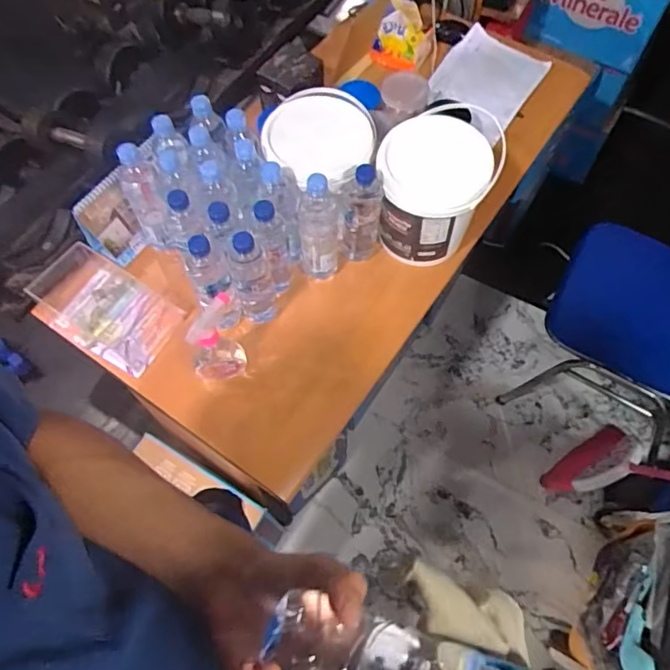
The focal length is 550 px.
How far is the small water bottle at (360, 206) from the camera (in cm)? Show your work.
Endpoints: (362, 164), (362, 260)
Actual size ≈ 17.5 cm
Apparent size = 260 - 164 = 96 px
Distance from the camera = focal length * actual size / apparent size = 550 * 17.5 / 96 = 100.3 cm
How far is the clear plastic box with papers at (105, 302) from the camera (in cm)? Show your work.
Endpoints: (46, 269), (160, 350)
Actual size ≈ 26.6 cm
Apparent size = sqrt((160 - 46)^2 + (350 - 269)^2) = 140 px
Distance from the camera = focal length * actual size / apparent size = 550 * 26.6 / 140 = 104.5 cm
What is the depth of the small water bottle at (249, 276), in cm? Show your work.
Endpoints: (237, 231), (265, 322)
Actual size ≈ 16.4 cm
Apparent size = sqrt((265 - 237)^2 + (322 - 231)^2) = 95 px
Distance from the camera = focal length * actual size / apparent size = 550 * 16.4 / 95 = 94.9 cm
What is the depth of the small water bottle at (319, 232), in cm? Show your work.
Endpoints: (316, 173), (322, 279)
Actual size ≈ 18.9 cm
Apparent size = sqrt((322 - 316)^2 + (279 - 173)^2) = 106 px
Distance from the camera = focal length * actual size / apparent size = 550 * 18.9 / 106 = 98.1 cm
